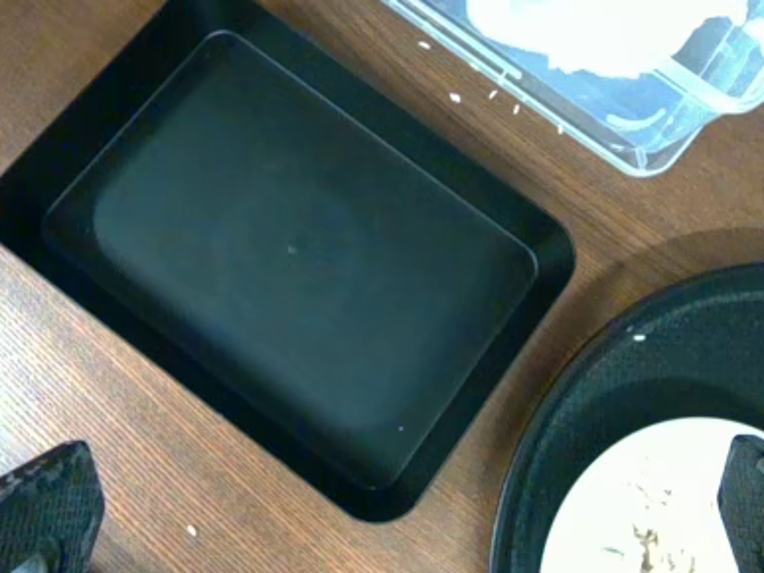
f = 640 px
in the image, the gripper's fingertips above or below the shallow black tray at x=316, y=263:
Below
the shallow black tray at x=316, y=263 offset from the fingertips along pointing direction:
26 centimeters
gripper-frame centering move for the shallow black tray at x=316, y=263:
Left: 6 centimeters, down: 10 centimeters
